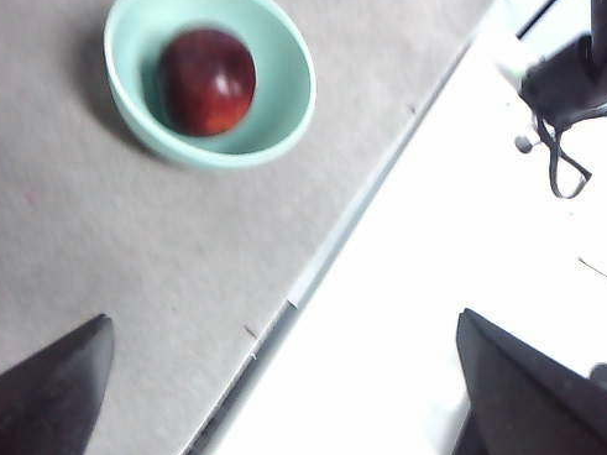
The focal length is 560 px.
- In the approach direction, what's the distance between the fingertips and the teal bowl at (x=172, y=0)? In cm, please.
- 24.8 cm.
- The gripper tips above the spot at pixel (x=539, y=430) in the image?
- Yes.
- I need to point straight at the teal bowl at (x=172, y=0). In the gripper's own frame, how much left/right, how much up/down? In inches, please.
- Left: 2.7 in, up: 2.4 in.
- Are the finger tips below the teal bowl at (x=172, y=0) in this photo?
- Yes.
